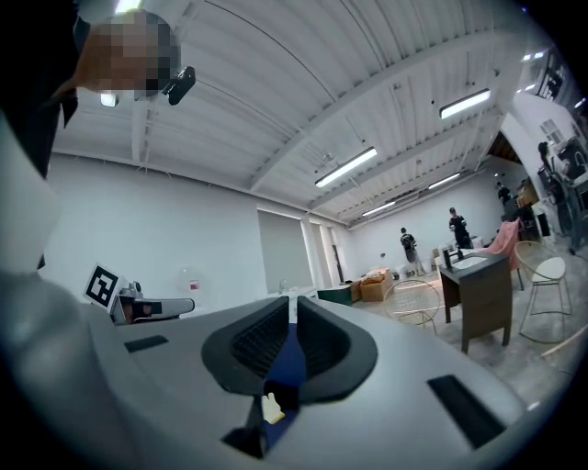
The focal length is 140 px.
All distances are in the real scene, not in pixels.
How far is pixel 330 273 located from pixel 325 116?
3.718 meters

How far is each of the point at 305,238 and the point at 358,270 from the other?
252.3 cm

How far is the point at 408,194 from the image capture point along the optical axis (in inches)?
147.05

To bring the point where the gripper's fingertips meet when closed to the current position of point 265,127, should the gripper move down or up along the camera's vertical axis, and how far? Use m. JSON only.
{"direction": "up", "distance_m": 1.363}

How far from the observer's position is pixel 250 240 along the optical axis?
7.495 feet

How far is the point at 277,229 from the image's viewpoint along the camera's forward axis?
9.864ft

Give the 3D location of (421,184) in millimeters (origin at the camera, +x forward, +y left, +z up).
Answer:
(3442, -4007, 1431)

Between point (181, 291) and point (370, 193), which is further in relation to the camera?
point (370, 193)

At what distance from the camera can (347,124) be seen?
5.343 feet

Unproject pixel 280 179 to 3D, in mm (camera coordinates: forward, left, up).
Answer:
(2601, 294, 976)

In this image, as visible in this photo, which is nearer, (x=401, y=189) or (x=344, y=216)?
(x=401, y=189)

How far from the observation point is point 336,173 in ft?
7.088

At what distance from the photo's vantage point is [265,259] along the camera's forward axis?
249.9 centimetres

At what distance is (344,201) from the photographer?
4.050 meters

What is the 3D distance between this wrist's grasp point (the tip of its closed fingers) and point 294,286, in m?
2.908

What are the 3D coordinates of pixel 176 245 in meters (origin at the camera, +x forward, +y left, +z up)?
(1.424, 1.488, -0.199)

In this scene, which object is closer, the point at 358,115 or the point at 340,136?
the point at 358,115

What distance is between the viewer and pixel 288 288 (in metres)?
2.482

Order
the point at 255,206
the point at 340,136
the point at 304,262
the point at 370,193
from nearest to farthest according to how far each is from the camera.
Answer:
the point at 340,136 → the point at 255,206 → the point at 304,262 → the point at 370,193

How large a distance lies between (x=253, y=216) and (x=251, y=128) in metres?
1.477

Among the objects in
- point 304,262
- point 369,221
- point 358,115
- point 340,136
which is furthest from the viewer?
point 369,221

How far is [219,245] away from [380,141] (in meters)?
3.138

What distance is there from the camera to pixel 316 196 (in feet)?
11.649

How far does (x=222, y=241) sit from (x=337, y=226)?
12.243 ft

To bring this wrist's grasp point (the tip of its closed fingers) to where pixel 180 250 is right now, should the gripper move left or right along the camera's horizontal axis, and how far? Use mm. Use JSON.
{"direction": "left", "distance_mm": 1437}

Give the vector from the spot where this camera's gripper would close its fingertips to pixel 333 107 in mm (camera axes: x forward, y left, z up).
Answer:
(1188, -454, 1487)

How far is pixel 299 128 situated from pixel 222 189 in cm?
159.0
